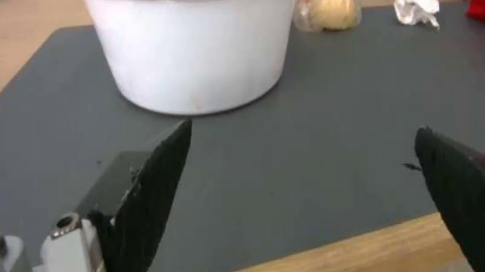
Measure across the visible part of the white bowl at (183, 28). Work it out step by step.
Real span ≈ 17.4 cm
Edge pixels: (96, 31), (290, 26)
Span in the image = √((290 − 96)² + (31 − 26)²) = 194 px
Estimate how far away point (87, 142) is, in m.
0.246
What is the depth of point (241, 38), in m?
0.248
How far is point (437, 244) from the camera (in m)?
0.194
